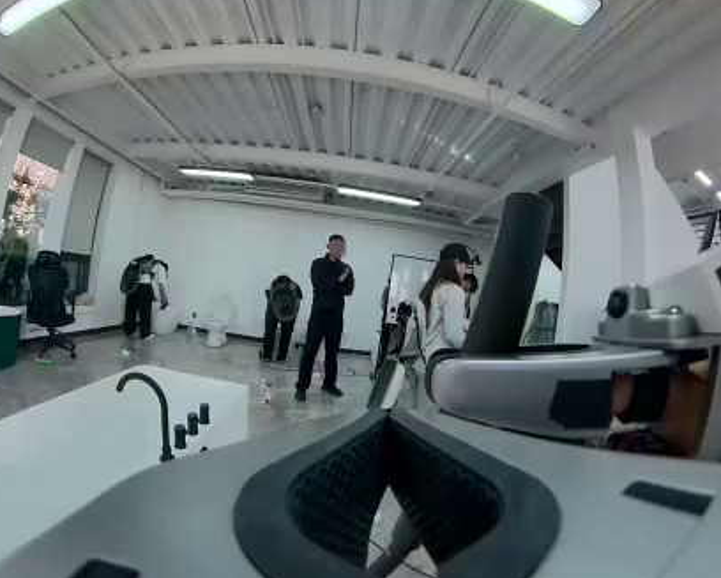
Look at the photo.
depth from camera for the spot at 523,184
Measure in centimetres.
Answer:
About 262.0cm.
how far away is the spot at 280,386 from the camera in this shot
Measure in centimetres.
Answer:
About 297.0cm.
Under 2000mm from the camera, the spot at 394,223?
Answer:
No
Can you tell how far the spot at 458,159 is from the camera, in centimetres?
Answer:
Somewhere near 283.9cm.
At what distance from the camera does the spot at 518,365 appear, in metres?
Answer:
0.098m from the camera.
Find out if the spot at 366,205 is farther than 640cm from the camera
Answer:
No
